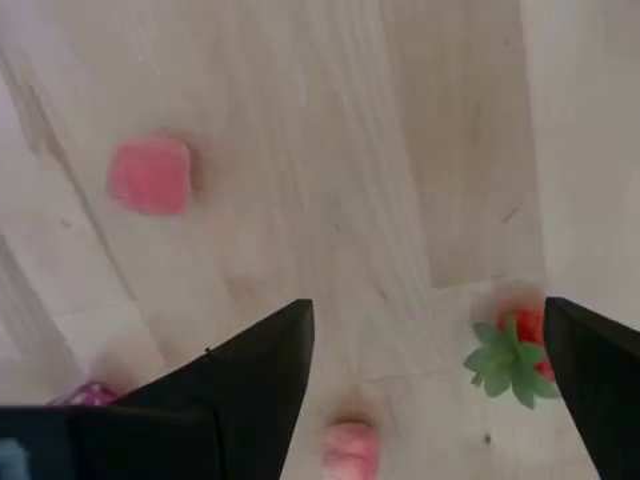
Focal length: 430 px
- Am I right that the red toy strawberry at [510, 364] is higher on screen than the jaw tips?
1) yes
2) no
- 2
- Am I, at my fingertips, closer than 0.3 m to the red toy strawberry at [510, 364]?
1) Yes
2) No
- 1
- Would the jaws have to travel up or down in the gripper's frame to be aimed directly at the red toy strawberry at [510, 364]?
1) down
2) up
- 1
